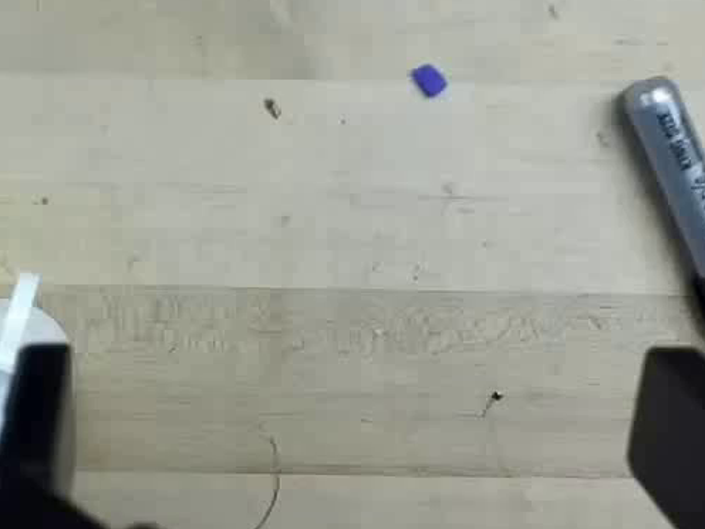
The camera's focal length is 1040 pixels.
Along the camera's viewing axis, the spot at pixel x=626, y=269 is 19.4in out.
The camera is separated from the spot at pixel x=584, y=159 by 18.7in.
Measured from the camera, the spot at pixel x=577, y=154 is 18.6in away.
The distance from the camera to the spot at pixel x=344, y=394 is 19.2in.
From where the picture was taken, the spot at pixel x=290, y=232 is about 18.1in away.
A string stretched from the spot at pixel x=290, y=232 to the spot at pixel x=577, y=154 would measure 5.0in.
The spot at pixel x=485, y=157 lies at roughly 18.3in from the camera.
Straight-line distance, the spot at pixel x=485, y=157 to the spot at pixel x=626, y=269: 3.3in.
